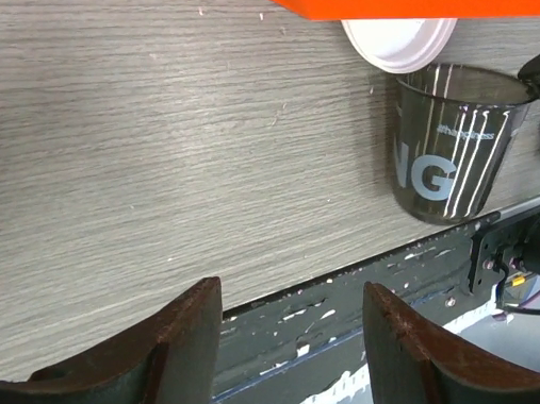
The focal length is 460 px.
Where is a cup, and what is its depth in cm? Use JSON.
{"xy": [472, 134], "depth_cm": 26.8}
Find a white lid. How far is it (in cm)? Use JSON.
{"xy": [399, 44], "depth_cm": 29.8}
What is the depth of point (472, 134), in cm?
26.8
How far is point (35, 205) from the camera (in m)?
0.210
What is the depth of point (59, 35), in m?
0.193
